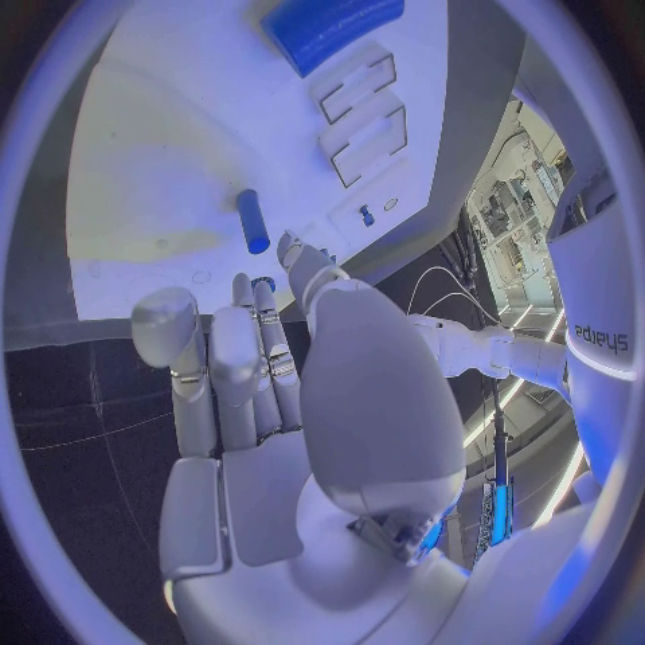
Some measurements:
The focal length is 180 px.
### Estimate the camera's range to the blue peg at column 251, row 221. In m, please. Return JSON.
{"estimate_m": 0.114}

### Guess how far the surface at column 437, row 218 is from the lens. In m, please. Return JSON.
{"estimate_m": 0.369}

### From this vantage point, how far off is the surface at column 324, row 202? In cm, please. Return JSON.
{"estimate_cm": 18.2}

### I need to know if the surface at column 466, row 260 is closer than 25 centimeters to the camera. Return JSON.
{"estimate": false}

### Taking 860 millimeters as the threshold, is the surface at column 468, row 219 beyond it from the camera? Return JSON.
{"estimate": false}

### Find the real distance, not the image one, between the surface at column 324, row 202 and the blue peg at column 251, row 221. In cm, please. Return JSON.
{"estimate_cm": 9.9}

